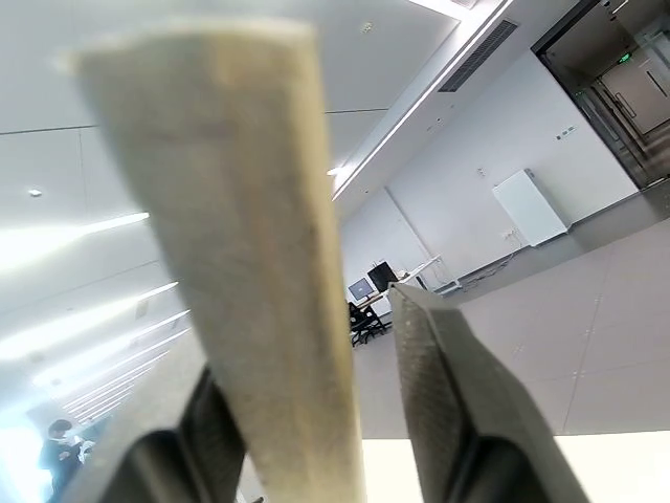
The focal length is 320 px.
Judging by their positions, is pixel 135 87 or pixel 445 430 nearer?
pixel 135 87

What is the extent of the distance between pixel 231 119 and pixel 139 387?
5.4 cm

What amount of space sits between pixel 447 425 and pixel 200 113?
2.78 inches

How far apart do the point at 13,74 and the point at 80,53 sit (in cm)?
224.2

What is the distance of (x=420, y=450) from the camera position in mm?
76

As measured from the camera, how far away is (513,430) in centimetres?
5.7

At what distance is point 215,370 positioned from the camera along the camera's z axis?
0.207ft

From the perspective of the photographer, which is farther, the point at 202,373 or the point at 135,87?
the point at 202,373

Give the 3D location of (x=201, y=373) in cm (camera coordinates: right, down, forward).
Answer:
(-2.7, 2.1, 6.4)

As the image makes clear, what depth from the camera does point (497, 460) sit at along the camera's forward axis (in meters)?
0.058

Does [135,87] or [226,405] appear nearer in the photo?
[135,87]

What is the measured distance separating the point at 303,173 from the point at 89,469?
0.061 m

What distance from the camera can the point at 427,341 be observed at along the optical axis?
0.070 metres

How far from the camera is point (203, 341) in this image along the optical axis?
61mm

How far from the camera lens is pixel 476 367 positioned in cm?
6.5

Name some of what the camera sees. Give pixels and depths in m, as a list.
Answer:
- leg [241,263]: 0.053 m

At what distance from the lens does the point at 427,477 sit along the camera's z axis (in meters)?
0.072

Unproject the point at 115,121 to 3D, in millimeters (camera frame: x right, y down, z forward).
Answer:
(-31, -21, 45)
